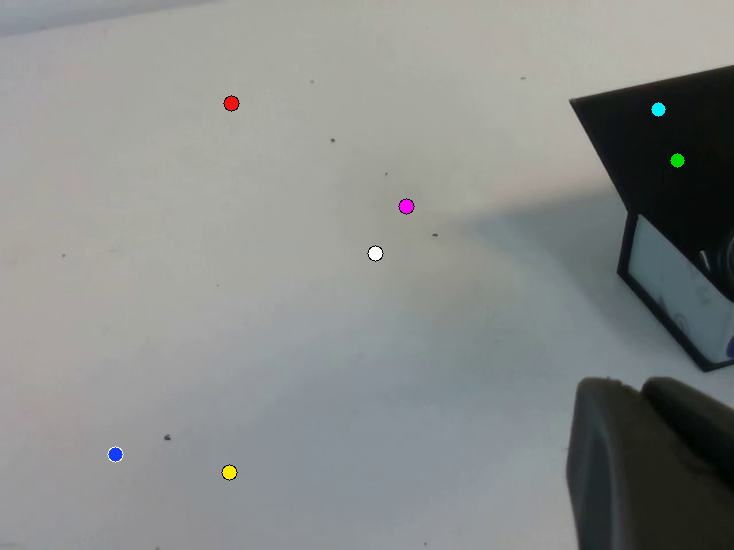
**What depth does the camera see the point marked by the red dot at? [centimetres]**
47.0

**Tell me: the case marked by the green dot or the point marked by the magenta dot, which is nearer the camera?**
case marked by the green dot

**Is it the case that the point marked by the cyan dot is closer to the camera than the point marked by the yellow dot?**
no

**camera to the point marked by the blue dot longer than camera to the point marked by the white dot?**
no

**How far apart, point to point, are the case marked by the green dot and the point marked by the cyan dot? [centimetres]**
3.2

